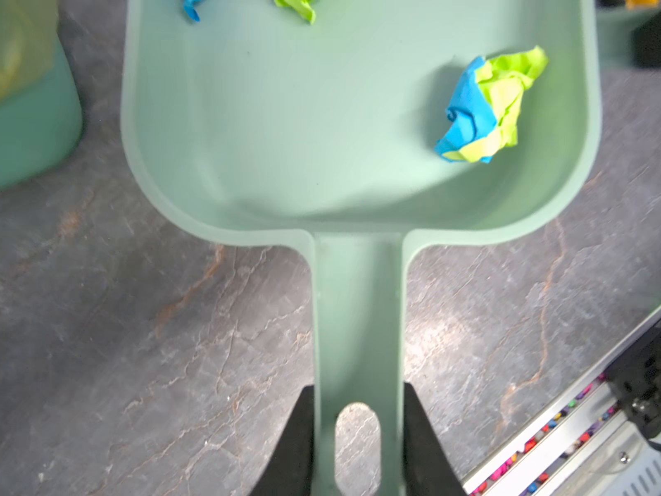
Question: Find the distance between point 194,264 and the camera.
[1] 0.240 m [2] 0.408 m [3] 0.696 m
Answer: [1] 0.240 m

Question: distance from camera to point 582,408?
[1] 0.635 m [2] 0.403 m [3] 1.000 m [4] 0.256 m
Answer: [4] 0.256 m

Question: Guess how far point 441,201 is from the lens.
[1] 0.282 m [2] 0.175 m [3] 0.108 m
Answer: [3] 0.108 m

Question: Using depth, how far is point 655,137 from point 505,124?
[1] 0.766 m [2] 0.362 m
Answer: [2] 0.362 m

Question: Does point 75,295 fall at a range of less than 0.4 m from the camera?
[1] No [2] Yes
Answer: [2] Yes

Question: What's the depth to point 505,124?
[1] 0.066 m [2] 0.099 m
Answer: [2] 0.099 m

Question: camera to point 655,137 distance pls
[1] 0.611 m [2] 0.285 m
Answer: [2] 0.285 m

